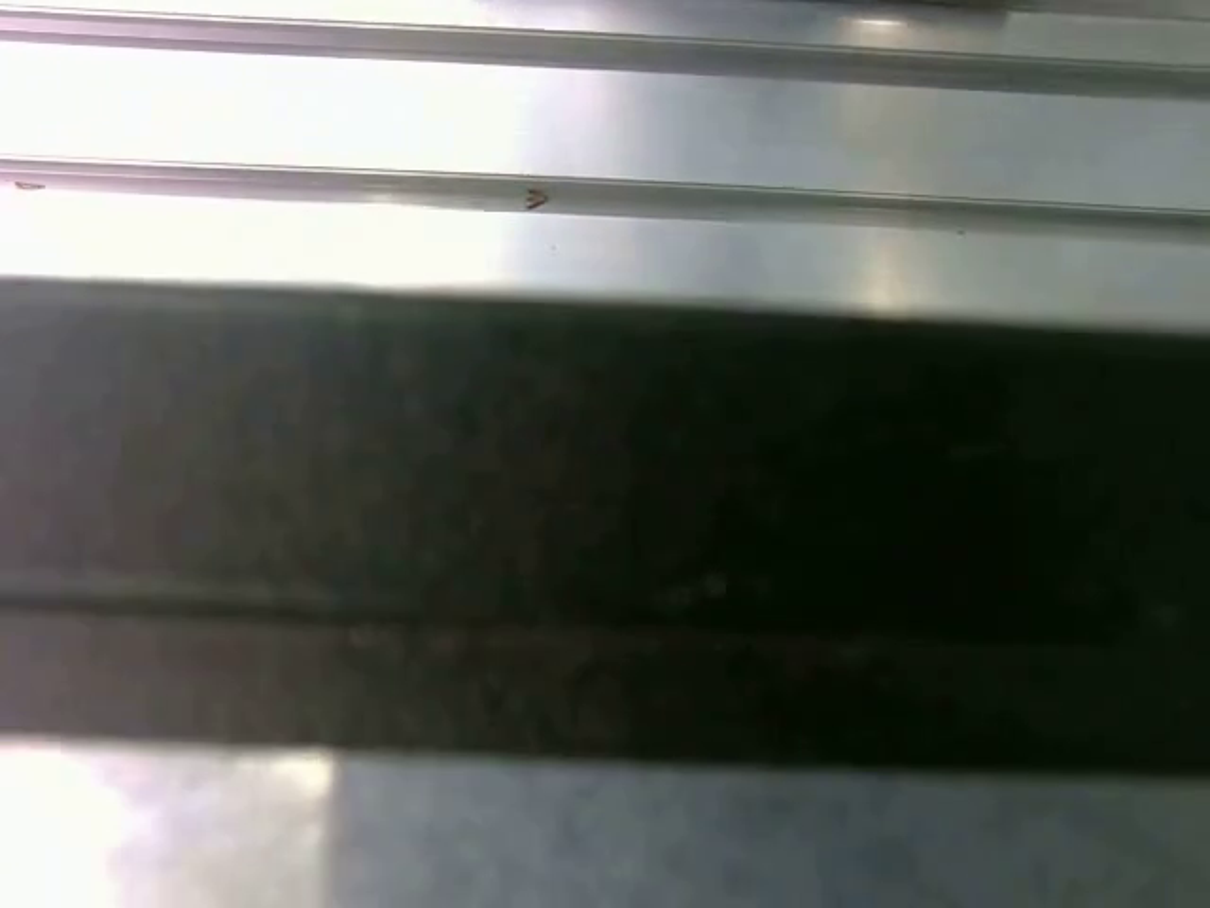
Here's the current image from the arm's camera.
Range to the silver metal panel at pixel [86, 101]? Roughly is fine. ~19 cm.
